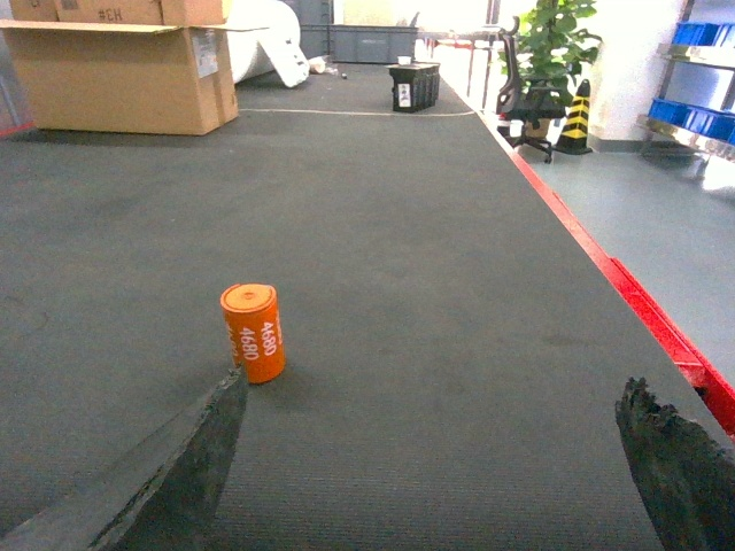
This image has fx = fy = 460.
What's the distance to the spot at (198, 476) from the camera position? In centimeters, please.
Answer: 7.9
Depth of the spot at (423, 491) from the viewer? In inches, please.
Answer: 12.9
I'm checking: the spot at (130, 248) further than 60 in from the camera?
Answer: nope
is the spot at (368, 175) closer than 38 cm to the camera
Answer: nope
